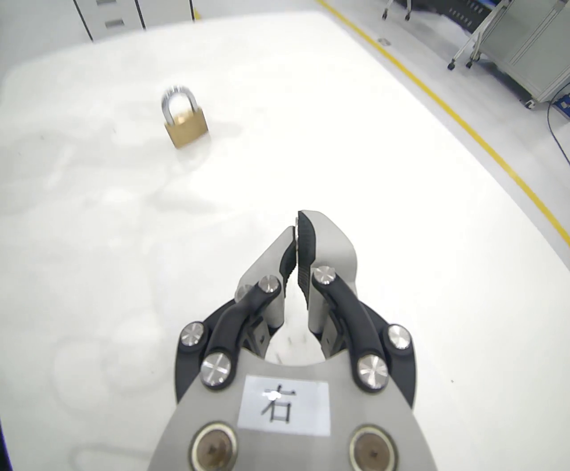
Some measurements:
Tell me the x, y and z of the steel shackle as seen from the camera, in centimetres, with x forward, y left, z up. (20.7, 11.1, 13.4)
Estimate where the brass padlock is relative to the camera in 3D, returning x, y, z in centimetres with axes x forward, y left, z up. (23.7, 11.3, 11.0)
